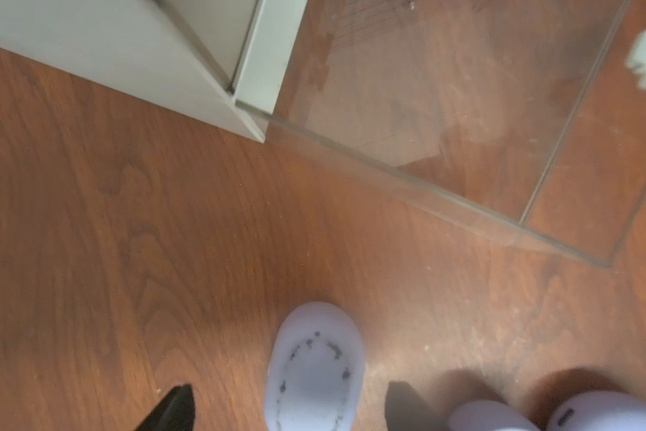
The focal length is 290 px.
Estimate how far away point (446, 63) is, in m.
0.132
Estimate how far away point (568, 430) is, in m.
0.119
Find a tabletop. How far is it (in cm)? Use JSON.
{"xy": [62, 230], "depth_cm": 15.7}
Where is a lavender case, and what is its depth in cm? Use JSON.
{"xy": [313, 384], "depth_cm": 11.8}
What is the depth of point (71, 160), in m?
0.155
